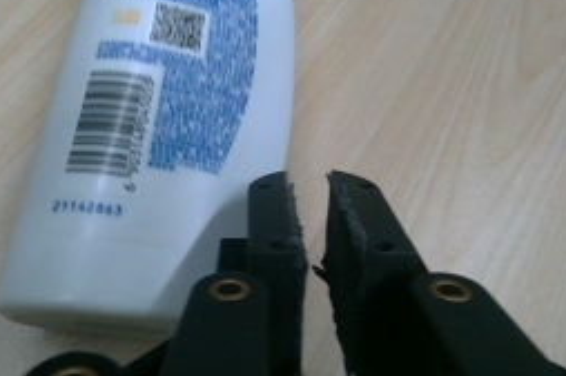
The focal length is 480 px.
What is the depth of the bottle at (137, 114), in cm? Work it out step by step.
Actual size ≈ 5.8 cm
Endpoints: (56, 91), (283, 157)
Apparent size = √((283 − 56)² + (157 − 91)²) = 236 px
Distance from the camera = focal length × actual size / apparent size = 480 × 5.8 / 236 = 11.8 cm
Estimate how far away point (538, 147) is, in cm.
16.7
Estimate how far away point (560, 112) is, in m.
0.175
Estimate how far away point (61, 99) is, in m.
0.114
